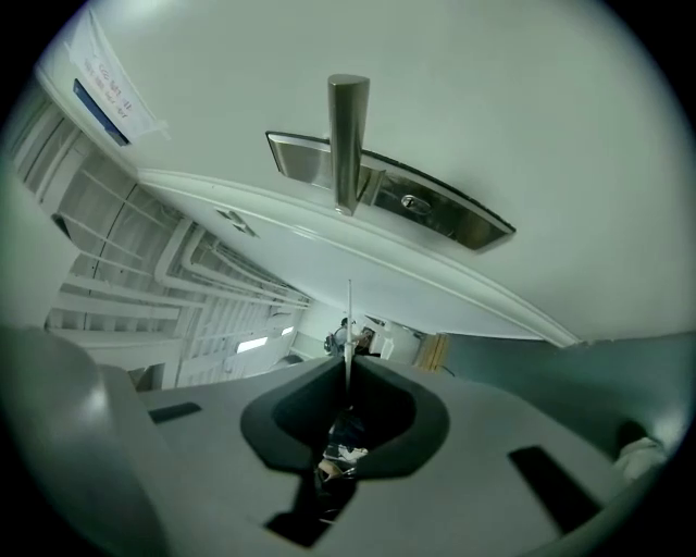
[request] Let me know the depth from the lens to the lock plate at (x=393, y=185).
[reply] 17.0 cm
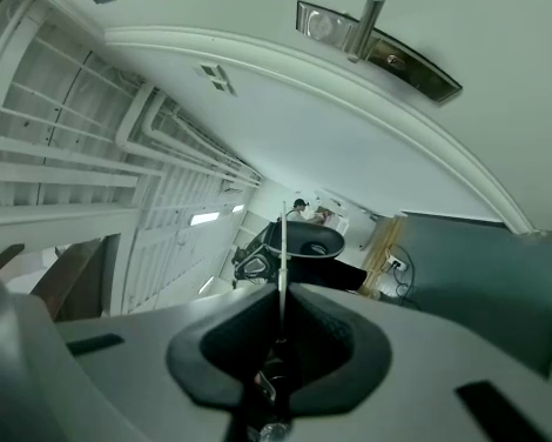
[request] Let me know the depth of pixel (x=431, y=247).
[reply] 96.2 cm
